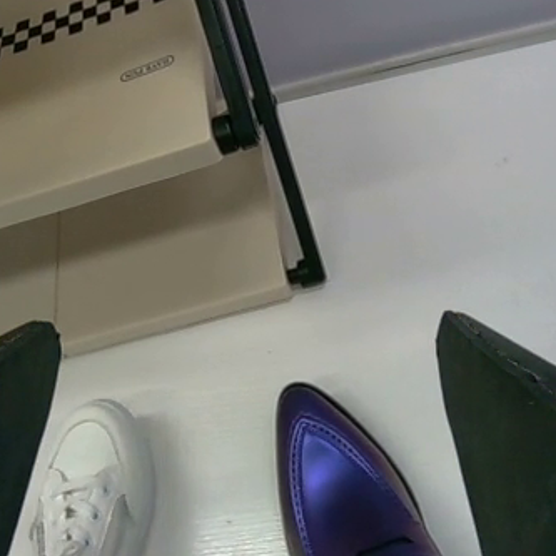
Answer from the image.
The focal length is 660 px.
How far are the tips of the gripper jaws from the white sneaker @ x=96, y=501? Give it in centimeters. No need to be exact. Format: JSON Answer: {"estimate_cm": 41}
